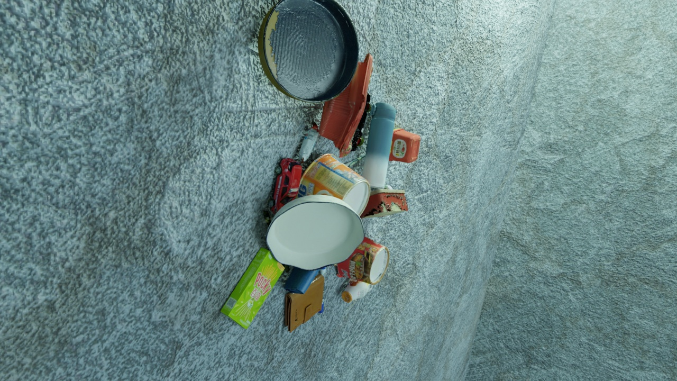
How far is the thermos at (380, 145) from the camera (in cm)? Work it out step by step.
Edge pixels: (385, 103), (372, 187)
Actual size across the view: about 22.2 cm
Size in the image = sqrt((385 - 372)^2 + (187 - 103)^2) = 85 px
Focal length: about 490 px
Depth = focal length * actual size / size in the image = 490 * 22.2 / 85 = 128.0 cm
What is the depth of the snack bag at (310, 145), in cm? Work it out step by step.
Edge pixels: (315, 124), (301, 160)
Actual size across the view: about 8.4 cm
Size in the image = sqrt((315 - 301)^2 + (160 - 124)^2) = 39 px
Depth = focal length * actual size / size in the image = 490 * 8.4 / 39 = 105.5 cm
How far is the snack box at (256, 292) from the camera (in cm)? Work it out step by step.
Edge pixels: (273, 257), (232, 320)
Actual size across the view: about 15.8 cm
Size in the image = sqrt((273 - 232)^2 + (320 - 257)^2) = 75 px
Depth = focal length * actual size / size in the image = 490 * 15.8 / 75 = 103.2 cm
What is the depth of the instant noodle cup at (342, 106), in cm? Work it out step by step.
Edge pixels: (368, 53), (335, 147)
Actual size across the view: about 20.7 cm
Size in the image = sqrt((368 - 335)^2 + (147 - 53)^2) = 100 px
Depth = focal length * actual size / size in the image = 490 * 20.7 / 100 = 101.4 cm
